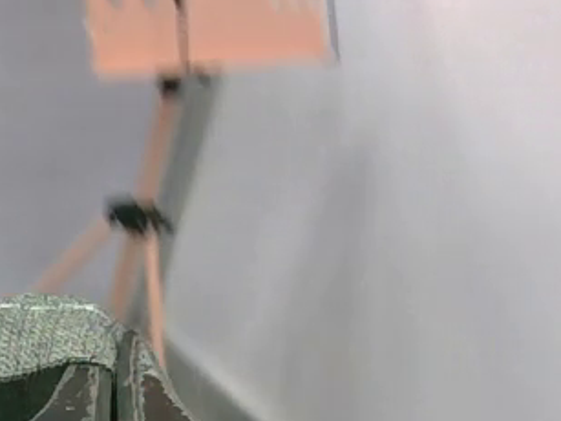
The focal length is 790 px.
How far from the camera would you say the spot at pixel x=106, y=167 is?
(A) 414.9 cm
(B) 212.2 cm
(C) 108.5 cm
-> (C)
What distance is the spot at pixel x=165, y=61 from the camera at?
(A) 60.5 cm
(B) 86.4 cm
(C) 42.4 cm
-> (A)
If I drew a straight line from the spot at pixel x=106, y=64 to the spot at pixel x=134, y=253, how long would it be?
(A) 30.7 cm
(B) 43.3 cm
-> (A)
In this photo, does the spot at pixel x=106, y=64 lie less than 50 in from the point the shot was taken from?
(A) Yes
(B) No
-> (A)
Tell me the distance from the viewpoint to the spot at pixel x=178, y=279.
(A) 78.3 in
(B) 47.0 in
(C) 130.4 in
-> (B)
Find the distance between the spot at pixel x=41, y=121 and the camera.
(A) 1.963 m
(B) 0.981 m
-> (B)
